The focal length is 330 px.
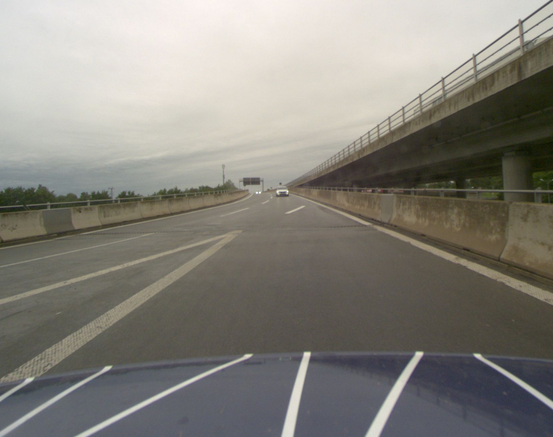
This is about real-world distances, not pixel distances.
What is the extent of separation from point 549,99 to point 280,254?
1035 cm

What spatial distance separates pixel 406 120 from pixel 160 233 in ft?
44.1

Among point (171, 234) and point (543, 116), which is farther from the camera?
point (171, 234)

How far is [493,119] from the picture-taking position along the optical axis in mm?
12850

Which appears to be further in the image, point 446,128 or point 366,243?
point 446,128

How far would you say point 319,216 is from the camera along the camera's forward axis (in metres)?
17.2

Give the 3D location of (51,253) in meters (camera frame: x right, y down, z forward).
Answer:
(-6.82, 1.01, 11.08)

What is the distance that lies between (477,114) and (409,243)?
7.59 metres

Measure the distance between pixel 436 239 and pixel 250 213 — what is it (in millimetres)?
14886

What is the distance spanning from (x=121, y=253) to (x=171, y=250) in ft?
4.91

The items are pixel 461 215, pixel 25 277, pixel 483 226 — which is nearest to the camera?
pixel 483 226

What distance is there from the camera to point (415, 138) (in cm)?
1769

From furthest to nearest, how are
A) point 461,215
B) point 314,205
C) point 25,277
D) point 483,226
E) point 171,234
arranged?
point 314,205
point 171,234
point 25,277
point 461,215
point 483,226

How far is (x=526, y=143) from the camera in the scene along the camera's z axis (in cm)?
1296

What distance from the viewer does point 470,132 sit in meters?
15.6

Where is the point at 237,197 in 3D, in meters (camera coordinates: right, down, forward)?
(-4.67, -2.76, 42.30)

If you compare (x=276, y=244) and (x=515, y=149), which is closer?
(x=276, y=244)

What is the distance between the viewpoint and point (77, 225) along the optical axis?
618 inches

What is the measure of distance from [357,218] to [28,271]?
1171 centimetres

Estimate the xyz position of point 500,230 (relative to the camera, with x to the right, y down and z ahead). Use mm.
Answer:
(3931, 215, 5480)

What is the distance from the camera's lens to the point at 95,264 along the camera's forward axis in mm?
8798

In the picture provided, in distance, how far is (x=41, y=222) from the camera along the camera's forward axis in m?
14.1

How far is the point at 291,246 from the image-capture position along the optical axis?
31.6 ft
